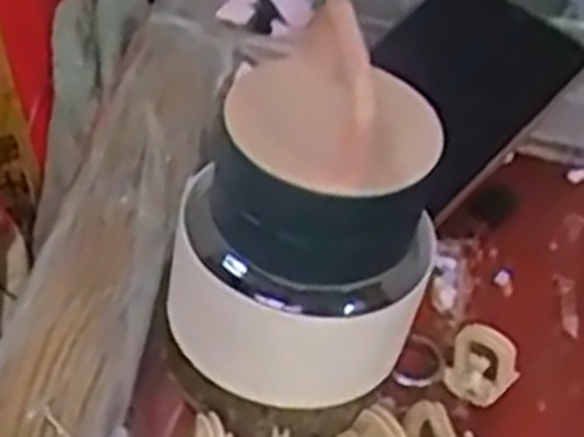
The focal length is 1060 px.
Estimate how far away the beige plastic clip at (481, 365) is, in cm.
36.9
